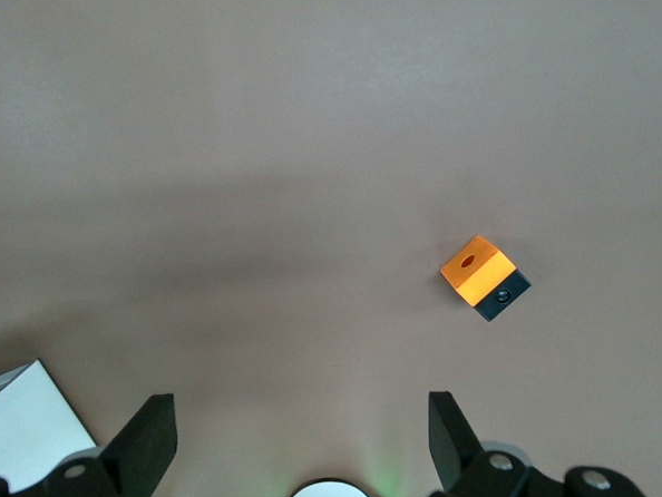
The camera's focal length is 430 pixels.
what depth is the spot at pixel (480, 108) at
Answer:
Its depth is about 53.2 cm.
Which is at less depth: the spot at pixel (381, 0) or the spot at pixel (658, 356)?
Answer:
Closer: the spot at pixel (381, 0)
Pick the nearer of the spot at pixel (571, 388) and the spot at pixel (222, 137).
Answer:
Looks like the spot at pixel (222, 137).
